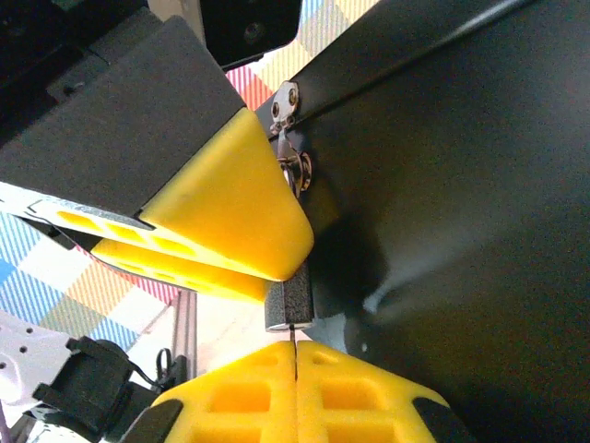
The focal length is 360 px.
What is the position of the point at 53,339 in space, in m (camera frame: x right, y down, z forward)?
(-0.232, 0.114, 0.352)

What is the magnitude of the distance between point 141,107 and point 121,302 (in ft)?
2.29

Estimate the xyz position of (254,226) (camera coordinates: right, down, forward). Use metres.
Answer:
(-0.008, 0.001, 0.082)

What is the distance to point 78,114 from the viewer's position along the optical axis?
2.96 inches

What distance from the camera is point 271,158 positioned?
0.08 metres

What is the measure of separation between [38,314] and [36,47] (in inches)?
28.45

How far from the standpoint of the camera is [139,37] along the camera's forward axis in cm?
9.0

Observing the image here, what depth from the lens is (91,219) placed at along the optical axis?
0.255 ft

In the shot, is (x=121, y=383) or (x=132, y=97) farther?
(x=121, y=383)

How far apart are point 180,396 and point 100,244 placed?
69mm

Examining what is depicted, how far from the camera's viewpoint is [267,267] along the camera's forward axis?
86 mm

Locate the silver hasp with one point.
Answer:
[288,102]

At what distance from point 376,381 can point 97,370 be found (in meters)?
0.38

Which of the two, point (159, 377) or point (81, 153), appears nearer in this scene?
point (81, 153)

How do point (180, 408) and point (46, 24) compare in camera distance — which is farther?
point (46, 24)

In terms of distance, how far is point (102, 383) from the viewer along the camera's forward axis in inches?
14.28

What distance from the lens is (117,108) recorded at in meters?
0.08

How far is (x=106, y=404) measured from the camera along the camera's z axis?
0.36 meters
